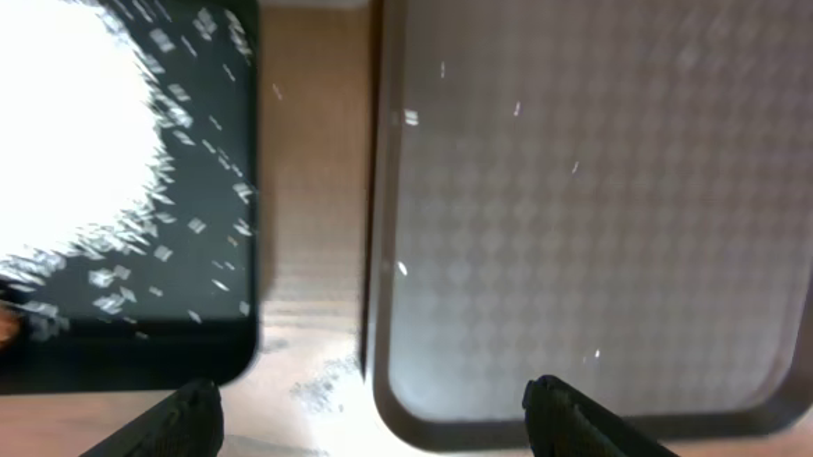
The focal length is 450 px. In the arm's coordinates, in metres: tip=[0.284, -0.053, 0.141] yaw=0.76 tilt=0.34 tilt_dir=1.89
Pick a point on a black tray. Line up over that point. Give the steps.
Black tray: at (149, 346)
Where the gripper would land: (326, 258)
Offset right in the picture ≈ -0.094 m
Offset up in the picture ≈ -0.046 m
Picture right, in the arm's axes = (cos(yaw), sin(yaw)) = (cos(0.76), sin(0.76)) = (0.725, 0.689)
Picture up, in the arm's axes = (-sin(yaw), cos(yaw)) = (-0.689, 0.725)
Move = offset right × picture right + offset up × picture up = -0.094 × (0.725, 0.689) + (-0.046) × (-0.689, 0.725) = (-0.036, -0.098) m
New position = tip + move = (0.284, -0.053) + (-0.036, -0.098) = (0.248, -0.151) m
Length of the move = √((-0.036)² + (-0.098)²) = 0.104 m
Lined up before the move (within 0.02 m)? 0.104 ≥ 0.02, so no
